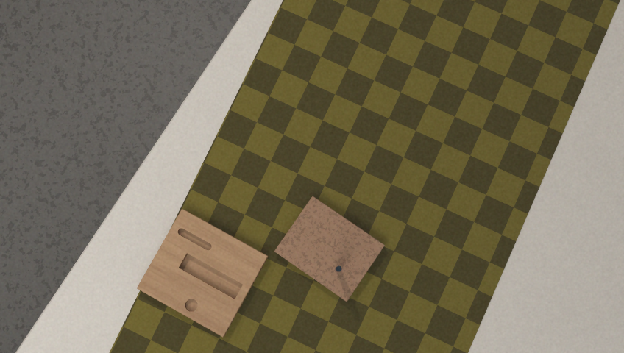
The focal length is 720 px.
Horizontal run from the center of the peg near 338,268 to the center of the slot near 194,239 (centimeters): 14.4
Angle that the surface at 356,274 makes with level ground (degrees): 0
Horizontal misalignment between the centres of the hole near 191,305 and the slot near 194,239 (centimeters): 6.4
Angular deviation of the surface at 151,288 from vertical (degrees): 90
